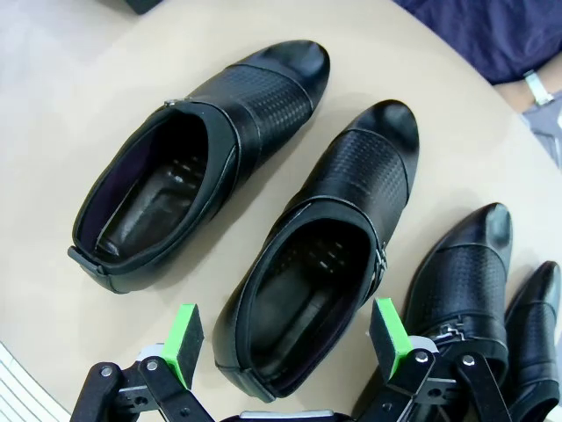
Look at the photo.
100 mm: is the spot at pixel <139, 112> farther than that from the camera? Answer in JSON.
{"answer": true}

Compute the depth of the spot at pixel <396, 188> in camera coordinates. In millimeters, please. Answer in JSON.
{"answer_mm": 242}

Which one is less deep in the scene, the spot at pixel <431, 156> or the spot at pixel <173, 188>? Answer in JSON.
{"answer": "spot at pixel <173, 188>"}

